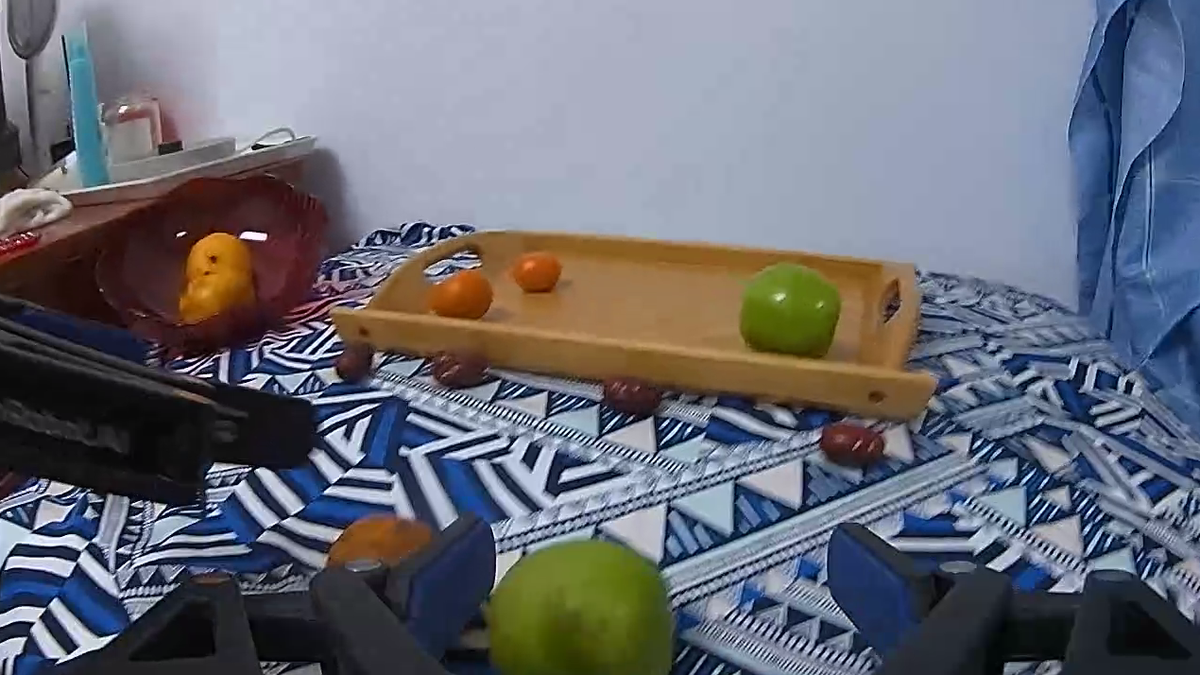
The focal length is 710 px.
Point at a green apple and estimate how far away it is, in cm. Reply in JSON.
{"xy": [790, 307], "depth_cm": 37.1}
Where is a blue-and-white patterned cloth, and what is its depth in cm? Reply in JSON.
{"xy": [1041, 465], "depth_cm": 32.4}
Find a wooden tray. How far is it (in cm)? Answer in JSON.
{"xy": [632, 307], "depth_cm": 49.7}
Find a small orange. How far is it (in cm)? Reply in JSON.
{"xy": [464, 295], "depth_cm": 44.0}
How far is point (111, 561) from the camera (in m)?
0.227
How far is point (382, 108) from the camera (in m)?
0.811
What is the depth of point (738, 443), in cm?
34.0
